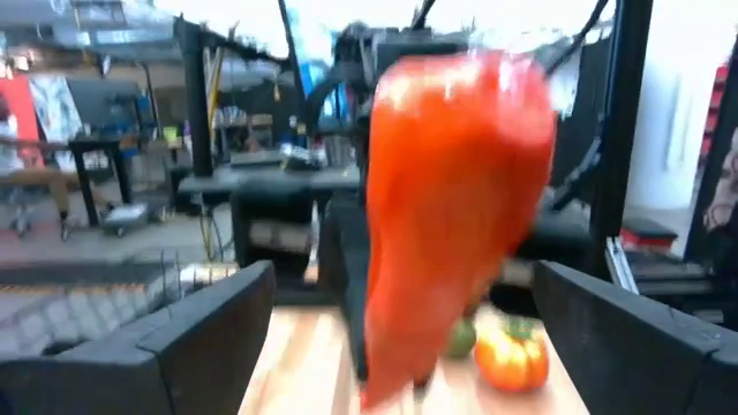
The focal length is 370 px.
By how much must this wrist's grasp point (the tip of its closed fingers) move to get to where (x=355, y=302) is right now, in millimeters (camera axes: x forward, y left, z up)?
(43, 17, -18)

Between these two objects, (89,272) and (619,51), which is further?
(89,272)

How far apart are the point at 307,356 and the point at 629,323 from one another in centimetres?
47.9

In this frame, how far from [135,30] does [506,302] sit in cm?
560.6

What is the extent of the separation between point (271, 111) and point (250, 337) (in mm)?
5327

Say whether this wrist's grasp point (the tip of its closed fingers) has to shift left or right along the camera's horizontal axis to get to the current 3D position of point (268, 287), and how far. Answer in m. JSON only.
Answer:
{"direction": "left", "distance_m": 0.038}

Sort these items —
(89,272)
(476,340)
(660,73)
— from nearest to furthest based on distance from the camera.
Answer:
(476,340), (89,272), (660,73)

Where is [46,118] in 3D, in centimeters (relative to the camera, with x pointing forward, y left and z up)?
(375.1, 330.8, 94.4)

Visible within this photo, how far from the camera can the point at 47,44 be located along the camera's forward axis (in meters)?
4.314

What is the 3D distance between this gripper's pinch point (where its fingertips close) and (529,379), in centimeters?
37.4

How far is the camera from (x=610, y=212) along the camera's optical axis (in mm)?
564

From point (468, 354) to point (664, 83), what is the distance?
4.140m

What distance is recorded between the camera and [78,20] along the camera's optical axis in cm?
433.2

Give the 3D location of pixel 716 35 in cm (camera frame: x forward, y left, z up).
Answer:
(317.9, -295.3, 151.0)

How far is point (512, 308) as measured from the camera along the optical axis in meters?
0.211

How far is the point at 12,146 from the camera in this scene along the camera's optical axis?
3.470 m

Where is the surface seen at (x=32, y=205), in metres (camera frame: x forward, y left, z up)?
(3.828, 3.519, 0.055)

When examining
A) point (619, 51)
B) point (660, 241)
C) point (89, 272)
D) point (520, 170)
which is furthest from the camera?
point (89, 272)

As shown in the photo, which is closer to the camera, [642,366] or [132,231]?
[642,366]

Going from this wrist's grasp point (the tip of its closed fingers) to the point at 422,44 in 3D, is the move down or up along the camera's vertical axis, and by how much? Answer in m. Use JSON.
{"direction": "up", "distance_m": 0.124}

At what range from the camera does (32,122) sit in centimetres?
370.9

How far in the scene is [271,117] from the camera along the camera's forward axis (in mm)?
5057

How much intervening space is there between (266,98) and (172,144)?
138.9 centimetres

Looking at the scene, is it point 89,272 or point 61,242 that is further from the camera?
point 61,242

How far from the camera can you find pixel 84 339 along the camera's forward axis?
493 millimetres

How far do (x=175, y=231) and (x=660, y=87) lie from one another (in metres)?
4.845

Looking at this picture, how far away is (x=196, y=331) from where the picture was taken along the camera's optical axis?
0.068 meters
